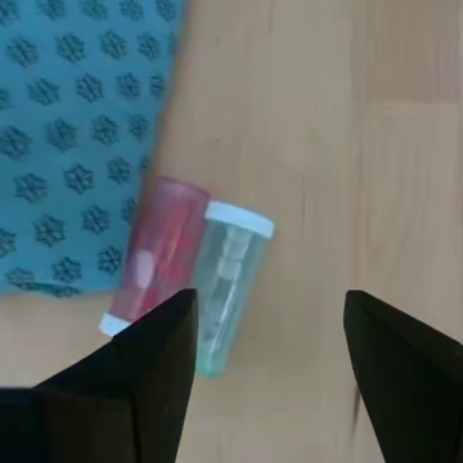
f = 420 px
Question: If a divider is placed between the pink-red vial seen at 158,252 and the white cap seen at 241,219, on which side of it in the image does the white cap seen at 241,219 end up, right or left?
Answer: Right

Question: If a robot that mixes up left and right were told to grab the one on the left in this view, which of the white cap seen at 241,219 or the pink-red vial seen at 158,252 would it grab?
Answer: The white cap

